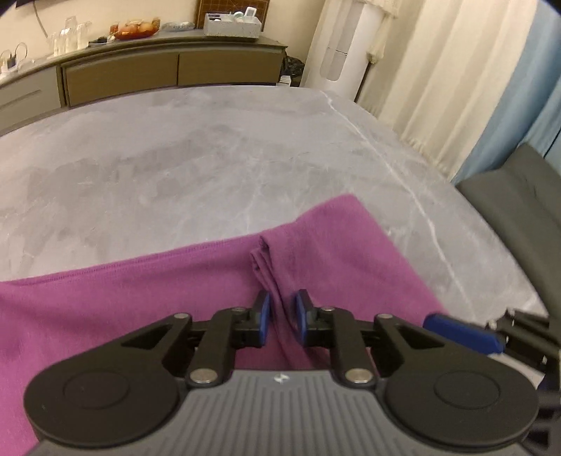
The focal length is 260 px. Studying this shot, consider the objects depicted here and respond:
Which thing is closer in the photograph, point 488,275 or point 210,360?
point 210,360

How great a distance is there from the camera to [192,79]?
3.440 feet

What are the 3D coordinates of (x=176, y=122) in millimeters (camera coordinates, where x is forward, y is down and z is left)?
(295, -150, 139)

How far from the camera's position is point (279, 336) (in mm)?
142

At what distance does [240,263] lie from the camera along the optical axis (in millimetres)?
166

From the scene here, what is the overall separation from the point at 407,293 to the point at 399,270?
0.02 m

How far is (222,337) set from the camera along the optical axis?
3.18 inches

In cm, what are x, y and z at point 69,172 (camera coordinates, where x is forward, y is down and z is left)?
(20.1, -6.9, 22.6)

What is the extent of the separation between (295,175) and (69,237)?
22.6 cm

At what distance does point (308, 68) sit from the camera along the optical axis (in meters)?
1.43

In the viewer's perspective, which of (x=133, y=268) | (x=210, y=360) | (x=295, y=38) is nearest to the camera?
(x=210, y=360)

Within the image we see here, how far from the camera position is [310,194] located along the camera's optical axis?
255 millimetres

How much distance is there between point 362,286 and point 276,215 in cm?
9.7

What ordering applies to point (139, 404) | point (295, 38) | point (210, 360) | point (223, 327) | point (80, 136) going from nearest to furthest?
point (139, 404), point (210, 360), point (223, 327), point (80, 136), point (295, 38)

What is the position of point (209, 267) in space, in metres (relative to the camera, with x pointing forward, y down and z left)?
(0.162, 0.019, 0.047)

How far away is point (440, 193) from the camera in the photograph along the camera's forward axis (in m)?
0.33

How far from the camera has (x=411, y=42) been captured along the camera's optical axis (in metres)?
1.09

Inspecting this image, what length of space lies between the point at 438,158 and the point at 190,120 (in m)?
1.43

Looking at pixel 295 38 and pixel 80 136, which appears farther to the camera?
pixel 295 38

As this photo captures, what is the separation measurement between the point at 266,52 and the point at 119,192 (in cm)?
128.7

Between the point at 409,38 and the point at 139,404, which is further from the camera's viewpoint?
the point at 409,38

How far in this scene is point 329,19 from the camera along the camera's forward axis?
1.11m

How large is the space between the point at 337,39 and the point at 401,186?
4.629 ft
